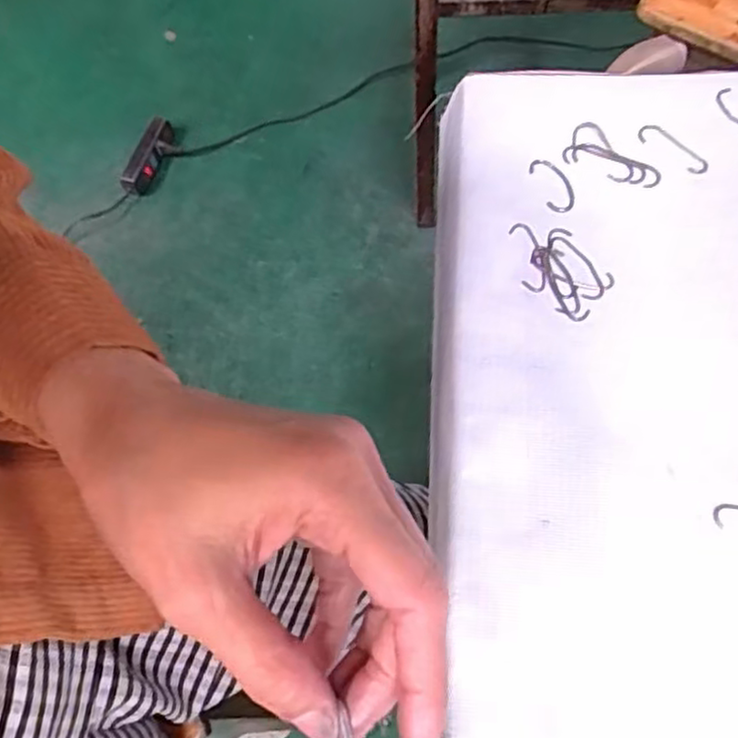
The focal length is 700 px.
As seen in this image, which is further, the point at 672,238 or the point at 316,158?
the point at 316,158

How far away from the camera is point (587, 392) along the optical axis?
31.9 centimetres

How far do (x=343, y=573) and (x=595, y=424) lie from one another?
146 mm

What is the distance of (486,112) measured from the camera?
40.2cm

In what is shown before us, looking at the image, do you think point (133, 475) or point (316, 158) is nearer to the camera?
point (133, 475)

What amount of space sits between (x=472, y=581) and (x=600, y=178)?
224 mm

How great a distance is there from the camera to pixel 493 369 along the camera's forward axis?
330mm

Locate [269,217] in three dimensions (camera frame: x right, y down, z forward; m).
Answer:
(-0.201, -0.304, 1.402)

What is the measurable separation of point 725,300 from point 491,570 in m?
0.177

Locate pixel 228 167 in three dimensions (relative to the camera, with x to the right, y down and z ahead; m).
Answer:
(-0.293, -0.421, 1.455)

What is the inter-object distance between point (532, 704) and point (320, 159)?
51.77 inches

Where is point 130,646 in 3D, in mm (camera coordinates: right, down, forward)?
(-125, 146, 367)

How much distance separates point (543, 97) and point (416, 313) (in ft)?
2.856

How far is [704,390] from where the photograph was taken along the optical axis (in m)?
0.320

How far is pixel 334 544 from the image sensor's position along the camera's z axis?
0.606ft

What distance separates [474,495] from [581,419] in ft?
0.198

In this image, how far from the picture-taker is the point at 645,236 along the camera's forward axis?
358 mm

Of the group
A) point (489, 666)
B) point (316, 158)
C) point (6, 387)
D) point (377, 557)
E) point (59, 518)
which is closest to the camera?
point (377, 557)

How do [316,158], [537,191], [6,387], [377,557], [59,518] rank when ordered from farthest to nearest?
[316,158], [537,191], [59,518], [6,387], [377,557]

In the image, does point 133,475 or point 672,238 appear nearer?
point 133,475

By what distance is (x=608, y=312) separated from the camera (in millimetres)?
340

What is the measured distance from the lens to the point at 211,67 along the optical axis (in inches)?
65.02

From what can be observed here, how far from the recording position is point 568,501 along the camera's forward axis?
0.301 meters
